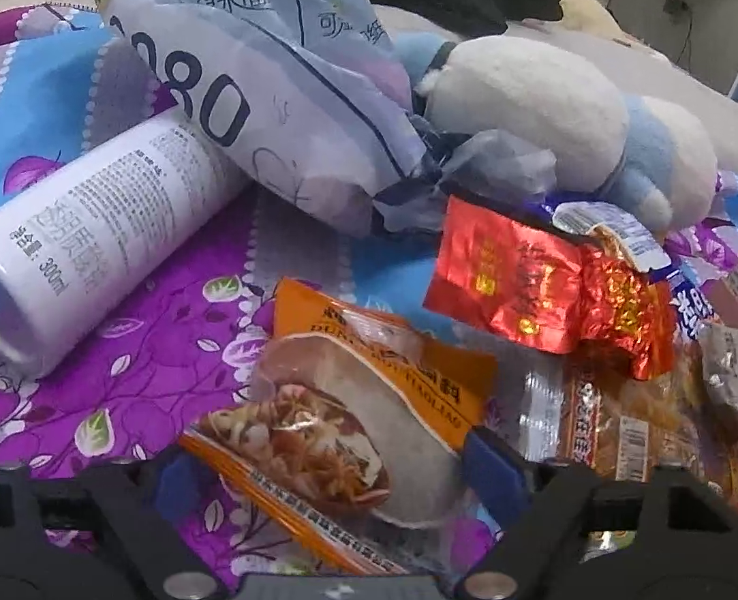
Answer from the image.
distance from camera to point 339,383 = 5.6 inches
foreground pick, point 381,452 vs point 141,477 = Point 141,477
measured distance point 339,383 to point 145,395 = 2.7 inches
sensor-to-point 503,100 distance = 10.5 inches
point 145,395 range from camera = 6.3 inches
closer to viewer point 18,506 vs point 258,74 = Point 18,506
